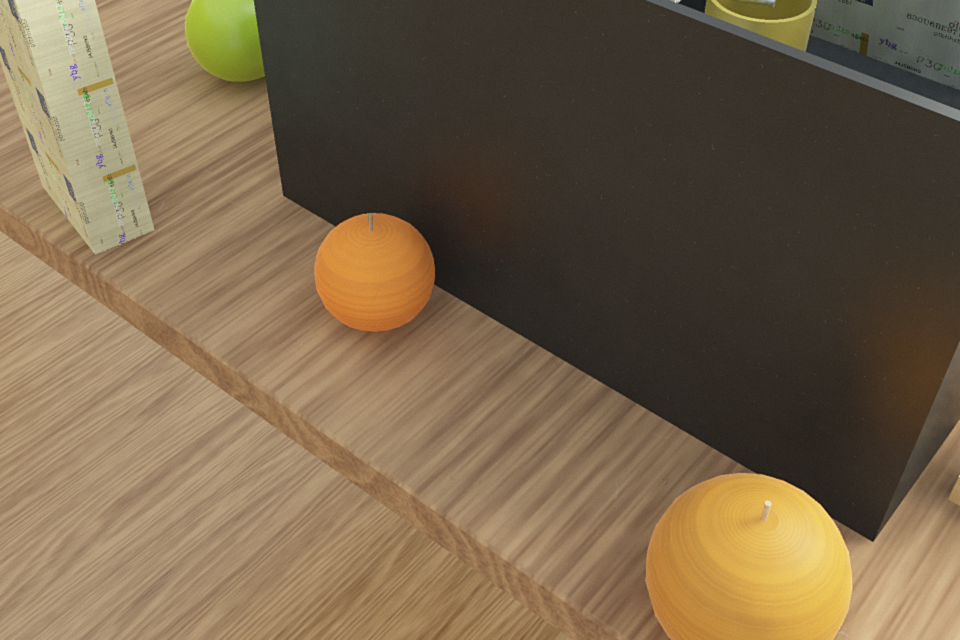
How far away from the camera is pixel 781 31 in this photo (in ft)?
2.286

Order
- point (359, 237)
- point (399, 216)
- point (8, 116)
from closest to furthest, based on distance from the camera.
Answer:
point (359, 237) < point (399, 216) < point (8, 116)

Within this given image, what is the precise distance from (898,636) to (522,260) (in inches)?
9.80

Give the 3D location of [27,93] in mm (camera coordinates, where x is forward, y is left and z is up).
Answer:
(619, 251, 125)

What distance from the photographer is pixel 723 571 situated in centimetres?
42.6

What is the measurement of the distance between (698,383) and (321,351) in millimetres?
203

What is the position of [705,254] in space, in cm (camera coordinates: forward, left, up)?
(48.8, -9.8, 2.9)

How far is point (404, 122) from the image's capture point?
22.79 inches

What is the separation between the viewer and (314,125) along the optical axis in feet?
2.085

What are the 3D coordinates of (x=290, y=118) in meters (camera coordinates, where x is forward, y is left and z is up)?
(0.648, 0.110, 0.117)

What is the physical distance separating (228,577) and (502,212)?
852mm

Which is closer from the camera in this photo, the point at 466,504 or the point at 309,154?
the point at 466,504

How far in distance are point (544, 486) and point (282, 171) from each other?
0.892ft

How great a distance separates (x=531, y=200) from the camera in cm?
54.6

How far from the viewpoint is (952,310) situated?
1.377 ft

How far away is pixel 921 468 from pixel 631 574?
0.498ft

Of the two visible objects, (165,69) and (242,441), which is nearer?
(165,69)

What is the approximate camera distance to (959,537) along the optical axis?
52.0cm

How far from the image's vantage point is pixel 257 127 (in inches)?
29.73

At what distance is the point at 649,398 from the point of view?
0.569 m

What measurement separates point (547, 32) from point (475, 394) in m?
0.195

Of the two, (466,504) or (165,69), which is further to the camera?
(165,69)

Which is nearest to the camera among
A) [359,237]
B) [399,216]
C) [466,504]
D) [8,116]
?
[466,504]
